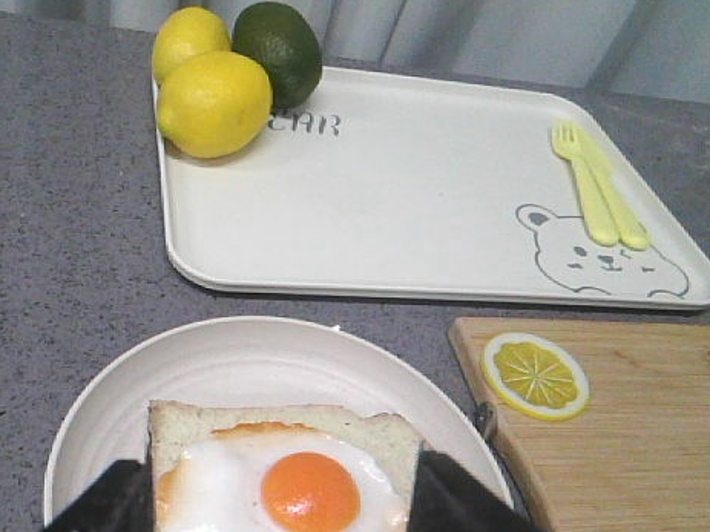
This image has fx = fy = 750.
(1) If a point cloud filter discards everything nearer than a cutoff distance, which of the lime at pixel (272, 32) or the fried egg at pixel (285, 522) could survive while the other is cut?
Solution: the lime
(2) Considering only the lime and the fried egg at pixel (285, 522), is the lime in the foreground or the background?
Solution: the background
